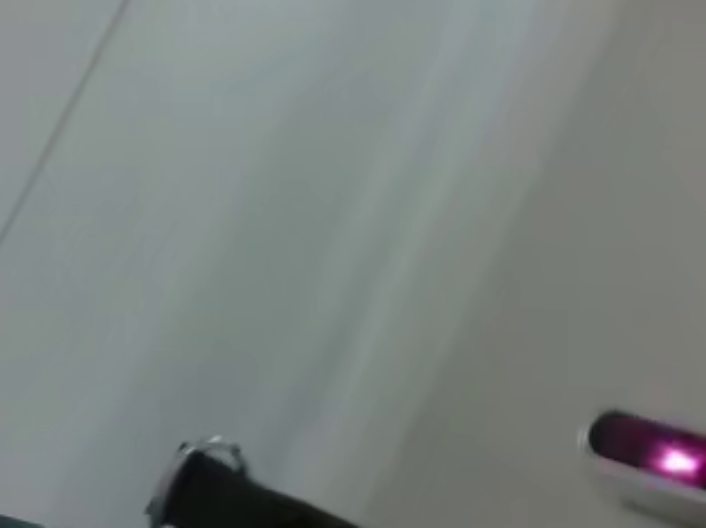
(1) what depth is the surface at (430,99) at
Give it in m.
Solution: 1.26 meters
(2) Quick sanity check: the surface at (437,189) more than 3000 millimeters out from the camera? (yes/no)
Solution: no
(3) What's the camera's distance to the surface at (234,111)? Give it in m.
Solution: 0.89 meters
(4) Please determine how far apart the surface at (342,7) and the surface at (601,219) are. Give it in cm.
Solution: 92 centimeters
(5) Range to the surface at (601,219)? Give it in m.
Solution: 1.83 meters
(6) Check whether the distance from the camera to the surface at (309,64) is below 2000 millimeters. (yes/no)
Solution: yes
